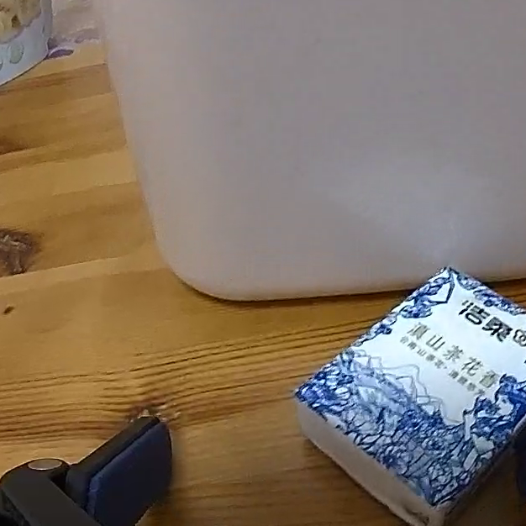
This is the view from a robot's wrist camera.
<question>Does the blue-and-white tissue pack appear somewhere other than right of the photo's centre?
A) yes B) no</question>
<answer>B</answer>
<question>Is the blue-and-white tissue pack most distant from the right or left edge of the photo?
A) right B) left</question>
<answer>B</answer>
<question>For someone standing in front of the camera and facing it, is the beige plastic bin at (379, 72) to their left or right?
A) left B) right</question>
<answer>A</answer>
